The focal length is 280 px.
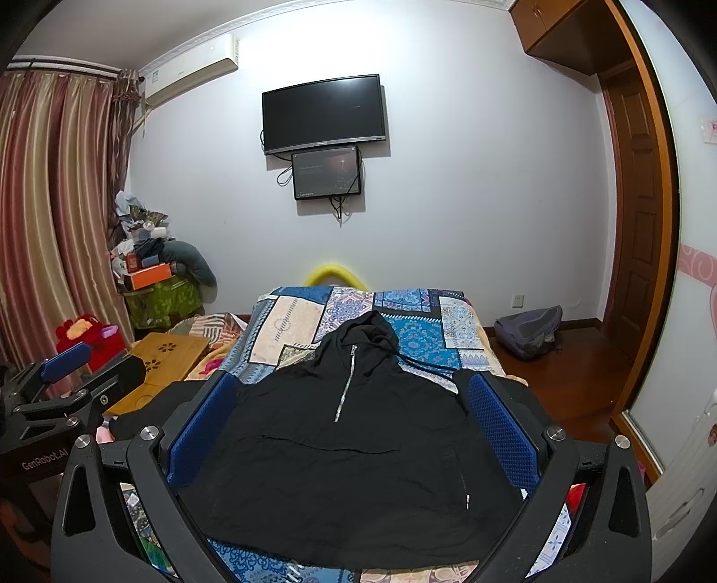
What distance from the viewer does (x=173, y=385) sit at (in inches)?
21.96

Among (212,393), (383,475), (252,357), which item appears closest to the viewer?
(212,393)

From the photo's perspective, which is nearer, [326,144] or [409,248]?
[326,144]

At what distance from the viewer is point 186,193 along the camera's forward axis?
162.0cm

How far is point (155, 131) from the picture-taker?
4.819 ft

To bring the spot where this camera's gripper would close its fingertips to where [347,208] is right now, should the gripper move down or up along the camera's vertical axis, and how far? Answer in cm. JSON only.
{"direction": "up", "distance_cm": 55.8}

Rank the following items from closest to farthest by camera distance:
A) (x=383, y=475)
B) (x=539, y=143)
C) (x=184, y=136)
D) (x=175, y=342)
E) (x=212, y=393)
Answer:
(x=212, y=393) < (x=383, y=475) < (x=175, y=342) < (x=539, y=143) < (x=184, y=136)

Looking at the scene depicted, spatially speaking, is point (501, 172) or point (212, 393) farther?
point (501, 172)

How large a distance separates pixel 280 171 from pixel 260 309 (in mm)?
1043

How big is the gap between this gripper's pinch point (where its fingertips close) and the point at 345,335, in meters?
0.57

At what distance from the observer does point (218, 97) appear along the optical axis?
1.38 m

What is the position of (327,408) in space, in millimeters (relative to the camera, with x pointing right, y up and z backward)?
(-43, -211, -490)

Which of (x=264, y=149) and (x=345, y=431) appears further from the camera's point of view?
(x=264, y=149)

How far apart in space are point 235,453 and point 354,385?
0.895ft

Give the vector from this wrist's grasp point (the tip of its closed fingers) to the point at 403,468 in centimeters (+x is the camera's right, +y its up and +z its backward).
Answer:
(7.4, -20.8, -20.3)

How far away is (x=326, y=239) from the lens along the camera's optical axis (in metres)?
1.65

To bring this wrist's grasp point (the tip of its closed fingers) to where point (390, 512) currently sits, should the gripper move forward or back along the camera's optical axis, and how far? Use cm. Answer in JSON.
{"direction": "forward", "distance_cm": 13.0}

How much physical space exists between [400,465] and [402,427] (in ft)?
0.31

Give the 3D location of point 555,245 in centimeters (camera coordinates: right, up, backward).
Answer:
(138.6, 34.1, -146.3)

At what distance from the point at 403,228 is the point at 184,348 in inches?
51.57

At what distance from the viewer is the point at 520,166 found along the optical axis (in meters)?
1.33

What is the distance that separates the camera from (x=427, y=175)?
1447 millimetres

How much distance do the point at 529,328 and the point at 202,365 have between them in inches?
64.42

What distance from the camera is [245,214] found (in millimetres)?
1645

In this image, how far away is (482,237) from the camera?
152.4cm

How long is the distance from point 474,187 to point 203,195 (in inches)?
69.57

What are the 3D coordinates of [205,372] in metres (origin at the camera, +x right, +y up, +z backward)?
(-0.432, -0.227, -0.716)
